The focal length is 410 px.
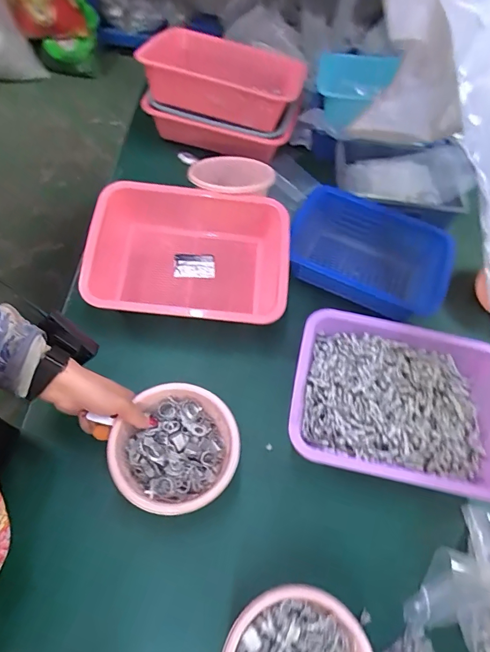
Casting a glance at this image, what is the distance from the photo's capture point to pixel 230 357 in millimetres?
674

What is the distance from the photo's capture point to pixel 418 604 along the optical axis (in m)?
0.494

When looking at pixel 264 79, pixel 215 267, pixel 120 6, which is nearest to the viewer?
pixel 215 267

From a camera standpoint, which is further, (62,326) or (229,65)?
(229,65)

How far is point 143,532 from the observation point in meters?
0.586

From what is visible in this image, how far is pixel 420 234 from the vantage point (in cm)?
69.9

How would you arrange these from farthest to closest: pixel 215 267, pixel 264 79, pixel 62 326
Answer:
pixel 264 79, pixel 215 267, pixel 62 326

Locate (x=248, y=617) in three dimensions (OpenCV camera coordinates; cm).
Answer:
(0.4, 29.8, 41.5)

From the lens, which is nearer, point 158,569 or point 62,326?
point 62,326

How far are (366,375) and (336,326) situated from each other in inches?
3.50

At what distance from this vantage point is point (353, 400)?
1.809 ft

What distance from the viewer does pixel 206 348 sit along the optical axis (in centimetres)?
68.0

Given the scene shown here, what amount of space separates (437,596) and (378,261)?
53.1 centimetres

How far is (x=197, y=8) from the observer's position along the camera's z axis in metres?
1.965

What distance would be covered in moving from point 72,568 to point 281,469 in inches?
12.29

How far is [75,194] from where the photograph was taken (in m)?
1.783

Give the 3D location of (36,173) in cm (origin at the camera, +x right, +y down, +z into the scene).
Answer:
(-94.2, -68.8, 183.4)

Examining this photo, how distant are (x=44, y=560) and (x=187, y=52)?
968mm

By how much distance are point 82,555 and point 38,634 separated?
0.307 feet

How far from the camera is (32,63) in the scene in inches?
79.40

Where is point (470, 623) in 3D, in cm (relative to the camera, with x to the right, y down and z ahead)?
(25.6, 33.8, 46.1)

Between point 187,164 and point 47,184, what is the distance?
50.05 inches

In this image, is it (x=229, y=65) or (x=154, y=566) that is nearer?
(x=154, y=566)
